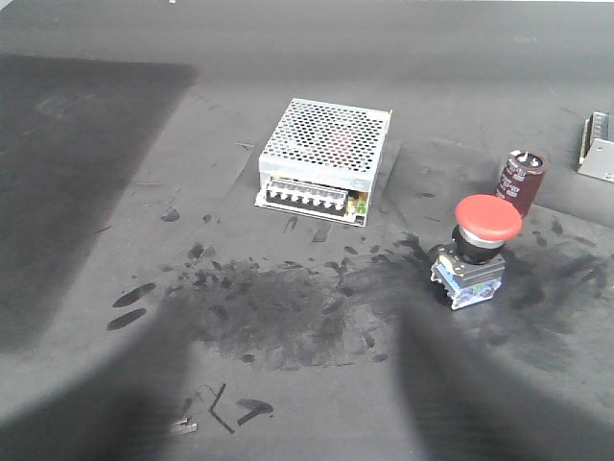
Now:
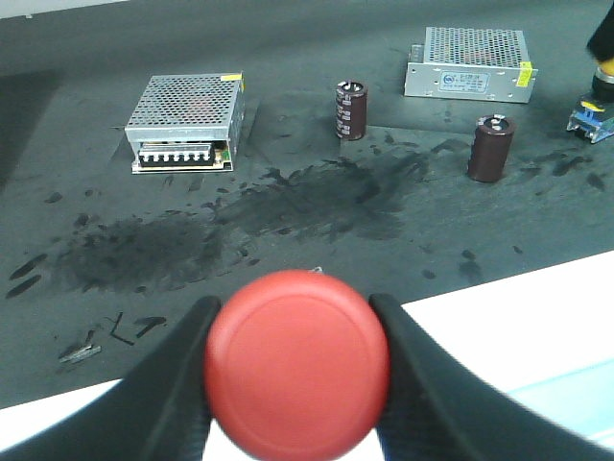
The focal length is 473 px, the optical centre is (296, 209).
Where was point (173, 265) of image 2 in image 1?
[287, 336]
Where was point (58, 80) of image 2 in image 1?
[192, 77]
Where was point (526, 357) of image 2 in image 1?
out of view
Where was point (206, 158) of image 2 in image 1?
[338, 208]
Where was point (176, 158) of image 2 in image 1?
[305, 201]
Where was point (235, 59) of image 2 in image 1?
[377, 88]
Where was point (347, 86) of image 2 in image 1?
[522, 158]
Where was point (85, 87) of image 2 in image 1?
[218, 92]
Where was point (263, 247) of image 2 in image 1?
[393, 340]
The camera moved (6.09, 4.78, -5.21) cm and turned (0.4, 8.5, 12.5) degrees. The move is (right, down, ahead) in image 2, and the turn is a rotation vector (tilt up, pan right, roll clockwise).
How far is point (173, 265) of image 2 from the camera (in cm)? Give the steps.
Same point in image 1: (287, 336)
Lens distortion: small
Without the rotation = (287, 336) rotated by (-0.4, -8.5, -12.5) degrees = (245, 347)
Shift in y = 347 - 265 = 82 px
Pixels from centre = 347 - 209 = 138 px
Depth = (focal length * move down - pixels from centre * move ahead) / shift = (473 * 4.78 - 138 * (-5.21)) / 82 = (2260.94 - (-718.98)) / 82 = 2979.92 / 82 = 36.3 cm
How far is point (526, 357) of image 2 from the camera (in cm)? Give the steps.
Same point in image 1: out of view, so can't triangulate
Depth by eye ≈ 27.2 cm
